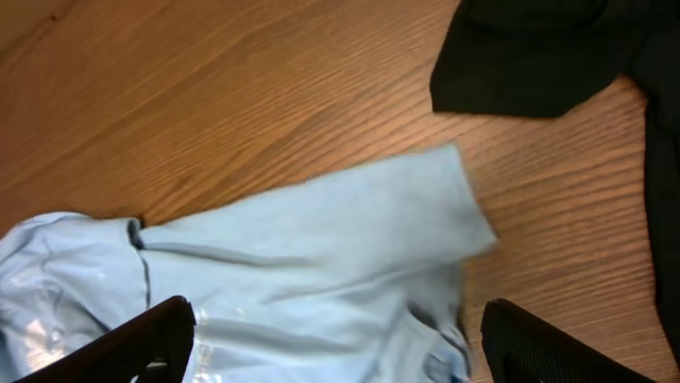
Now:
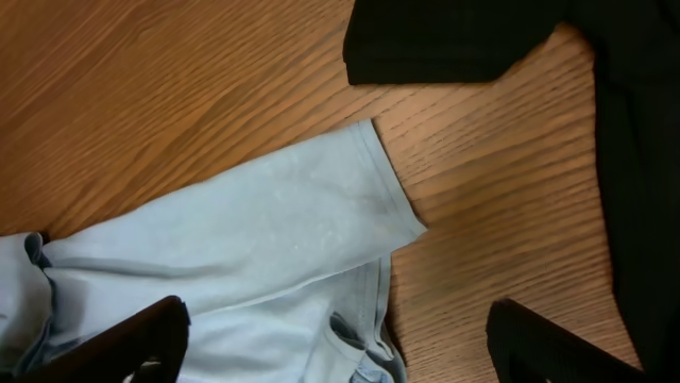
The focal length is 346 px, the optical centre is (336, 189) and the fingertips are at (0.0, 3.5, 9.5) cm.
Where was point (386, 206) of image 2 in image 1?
[460, 217]
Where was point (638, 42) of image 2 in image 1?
out of view
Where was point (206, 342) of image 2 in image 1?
[287, 324]
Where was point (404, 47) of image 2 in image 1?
[483, 84]
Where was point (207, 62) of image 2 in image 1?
[305, 83]
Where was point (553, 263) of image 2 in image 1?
[600, 274]
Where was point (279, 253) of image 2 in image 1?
[360, 252]
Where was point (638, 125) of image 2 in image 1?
out of view
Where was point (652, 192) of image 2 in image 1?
out of view
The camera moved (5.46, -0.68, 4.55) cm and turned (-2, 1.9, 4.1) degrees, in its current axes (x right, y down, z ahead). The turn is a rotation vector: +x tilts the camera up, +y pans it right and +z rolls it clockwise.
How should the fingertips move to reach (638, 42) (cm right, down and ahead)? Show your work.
Match in image 1: out of view, so can't triangulate
Depth by eye: about 18.0 cm
Right of the camera: about 15.9 cm
Down from the camera: about -7.8 cm
Offset = (right, down, depth) - fingertips = (15.9, -7.8, 18.0) - (0.0, 3.5, 9.5) = (15.9, -11.3, 8.5) cm
Between the fingers? no
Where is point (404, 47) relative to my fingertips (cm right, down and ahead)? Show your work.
Match in image 1: (483, 84)
Lens distortion: small
Without the rotation = (483, 84) rotated by (2, -1.9, -4.1) degrees = (463, 62)
Parallax in x = 463 - 404 = 59 px
Pixels from centre = 463 - 336 = 127 px
Depth = (focal length * move right - pixels from centre * move ahead) / parallax = (346 * 5.46 - 127 * 4.55) / 59 = (1889.16 - 577.85) / 59 = 1311.31 / 59 = 22.2 cm
Right of the camera = (x - centre x) * depth / focal length = (404 - 336) * 22.2 / 346 = 4.4 cm
Down from the camera = (y - centre y) * depth / focal length = (47 - 189) * 22.2 / 346 = -9.1 cm
Offset = (right, down, depth) - fingertips = (4.4, -9.1, 22.2) - (0.0, 3.5, 9.5) = (4.4, -12.6, 12.7) cm
Between the fingers? no
